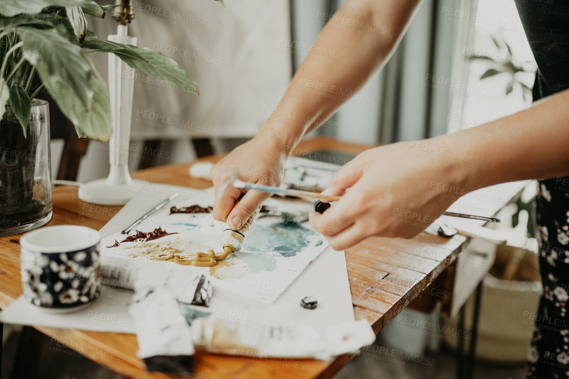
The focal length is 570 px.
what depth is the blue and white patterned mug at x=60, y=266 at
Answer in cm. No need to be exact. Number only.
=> 41
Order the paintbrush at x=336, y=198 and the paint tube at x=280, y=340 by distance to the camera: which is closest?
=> paint tube
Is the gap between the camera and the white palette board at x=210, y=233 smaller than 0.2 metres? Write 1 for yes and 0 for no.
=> 0
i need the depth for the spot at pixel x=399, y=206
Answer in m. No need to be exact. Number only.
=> 0.45
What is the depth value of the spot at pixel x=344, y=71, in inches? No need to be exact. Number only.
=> 26
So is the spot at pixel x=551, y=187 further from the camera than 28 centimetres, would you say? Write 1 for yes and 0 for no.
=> 1
